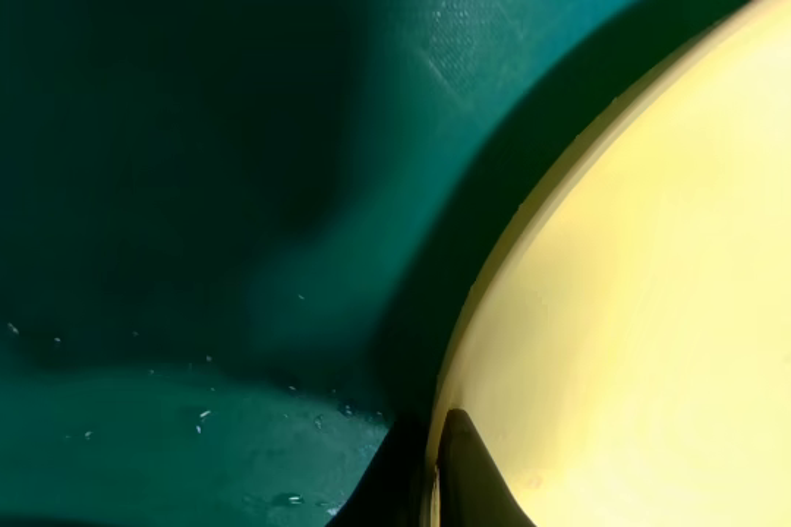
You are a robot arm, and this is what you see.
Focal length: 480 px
The side-to-side move that centers the gripper on the turquoise tray at pixel (166, 220) is four centimetres left.
In the plane at right angles to the fingers, the tool must move to align with the yellow-green plate at pixel (693, 264) by five centimetres right and three centimetres up.
The picture puts the turquoise tray at pixel (166, 220) at a depth of seven centimetres.
